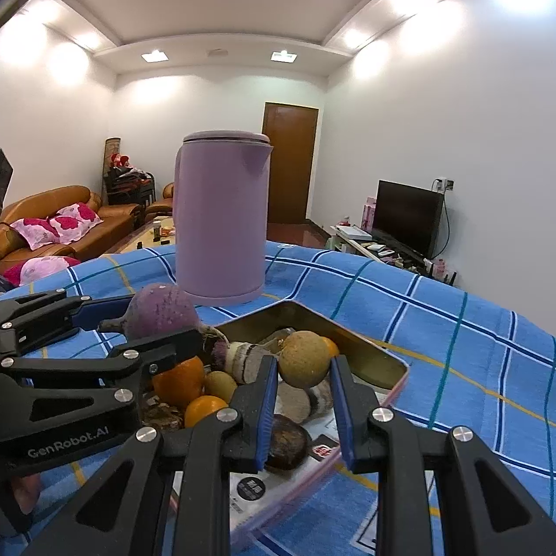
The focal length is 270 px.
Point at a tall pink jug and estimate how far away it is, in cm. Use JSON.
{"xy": [221, 169], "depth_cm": 27.9}
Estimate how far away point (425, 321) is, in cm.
30.4
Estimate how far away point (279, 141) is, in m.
3.786
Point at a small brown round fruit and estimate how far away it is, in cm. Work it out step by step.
Pixel: (304, 359)
Endpoints: (297, 387), (311, 331)
Size in the image = sqrt((311 - 297)**2 + (387 - 331)**2) = 58 px
True size ~ 2.6 cm
Distance from the camera = focal length * true size / size in the image = 270 * 2.6 / 58 = 12.1 cm
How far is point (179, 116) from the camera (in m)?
3.210
